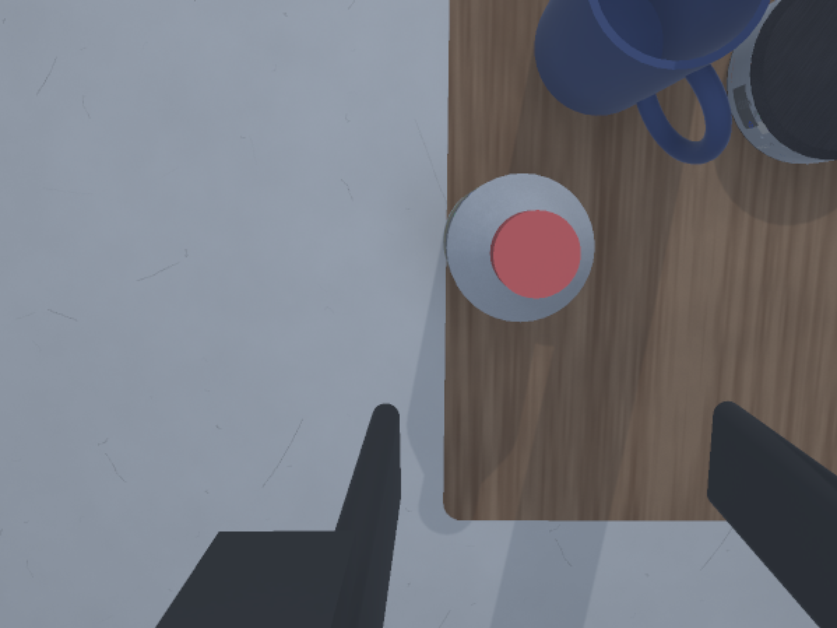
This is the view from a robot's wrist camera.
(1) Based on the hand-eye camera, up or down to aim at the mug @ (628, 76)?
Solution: up
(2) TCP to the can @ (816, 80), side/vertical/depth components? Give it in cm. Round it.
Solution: right by 15cm; up by 11cm; forward by 20cm
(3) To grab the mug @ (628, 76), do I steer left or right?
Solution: right
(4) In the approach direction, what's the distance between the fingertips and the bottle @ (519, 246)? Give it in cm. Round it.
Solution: about 10cm
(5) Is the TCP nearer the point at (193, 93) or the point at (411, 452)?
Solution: the point at (411, 452)
